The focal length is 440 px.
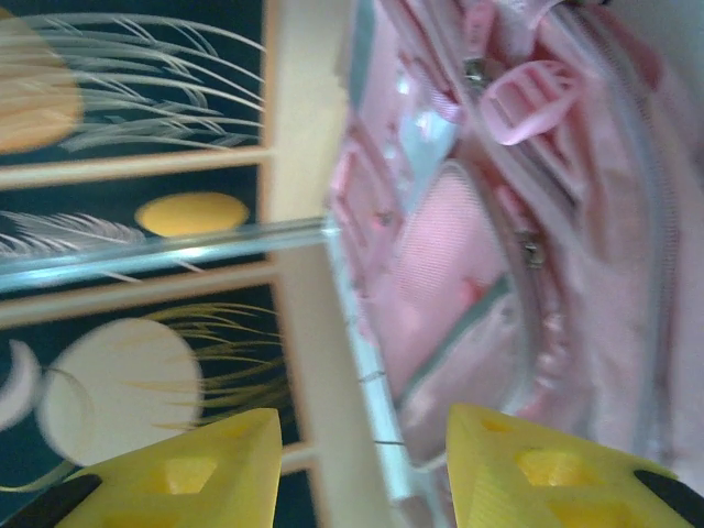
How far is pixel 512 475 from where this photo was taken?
0.062 metres

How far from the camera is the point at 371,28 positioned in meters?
0.324

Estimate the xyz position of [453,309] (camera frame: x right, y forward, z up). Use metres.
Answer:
(0.059, 0.252, -0.024)

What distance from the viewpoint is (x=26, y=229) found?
684mm

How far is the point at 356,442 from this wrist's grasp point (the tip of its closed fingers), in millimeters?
751

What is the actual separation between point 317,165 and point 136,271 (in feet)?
1.368

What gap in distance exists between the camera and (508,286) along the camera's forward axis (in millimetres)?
195

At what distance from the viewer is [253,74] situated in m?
0.497

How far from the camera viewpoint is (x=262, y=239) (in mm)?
878

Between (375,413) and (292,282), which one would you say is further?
(292,282)

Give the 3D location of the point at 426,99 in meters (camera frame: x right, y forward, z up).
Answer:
(0.045, 0.261, 0.102)

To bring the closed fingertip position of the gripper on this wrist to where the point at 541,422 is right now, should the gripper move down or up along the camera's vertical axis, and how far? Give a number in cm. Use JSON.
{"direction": "down", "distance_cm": 3.8}

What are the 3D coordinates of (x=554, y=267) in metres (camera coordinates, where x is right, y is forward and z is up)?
(0.087, 0.184, 0.000)

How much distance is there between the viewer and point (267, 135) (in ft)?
1.993

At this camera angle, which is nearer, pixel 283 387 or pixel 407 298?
pixel 407 298

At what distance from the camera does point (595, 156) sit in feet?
0.526

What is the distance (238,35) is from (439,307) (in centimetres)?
36.0

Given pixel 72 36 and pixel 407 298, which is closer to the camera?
pixel 407 298

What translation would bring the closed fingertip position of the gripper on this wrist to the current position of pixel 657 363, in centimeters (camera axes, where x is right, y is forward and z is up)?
(10.7, 6.0, 0.1)

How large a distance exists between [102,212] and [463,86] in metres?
0.658

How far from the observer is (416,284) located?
299 mm

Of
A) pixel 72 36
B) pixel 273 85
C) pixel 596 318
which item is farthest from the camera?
pixel 273 85

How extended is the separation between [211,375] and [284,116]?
48.3 cm

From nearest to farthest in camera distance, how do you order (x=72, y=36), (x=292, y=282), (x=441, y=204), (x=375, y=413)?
(x=441, y=204)
(x=72, y=36)
(x=375, y=413)
(x=292, y=282)

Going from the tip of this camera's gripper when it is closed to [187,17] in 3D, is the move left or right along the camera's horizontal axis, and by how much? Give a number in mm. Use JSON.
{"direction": "left", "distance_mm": 159}

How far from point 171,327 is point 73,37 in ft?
1.719

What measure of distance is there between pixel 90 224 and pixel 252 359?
0.360m
